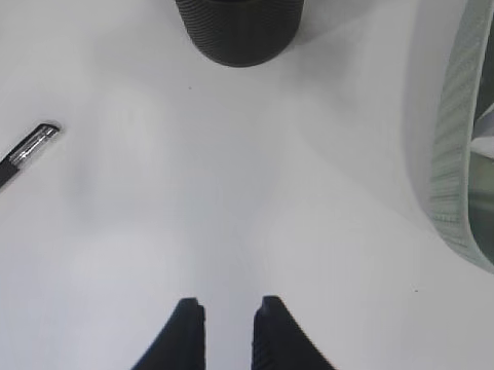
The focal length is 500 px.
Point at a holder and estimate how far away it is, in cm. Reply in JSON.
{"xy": [239, 26], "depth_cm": 26.6}
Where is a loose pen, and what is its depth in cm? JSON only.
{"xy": [0, 177], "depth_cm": 34.1}
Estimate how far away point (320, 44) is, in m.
0.330
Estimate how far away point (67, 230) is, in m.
0.341
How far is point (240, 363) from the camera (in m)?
0.330
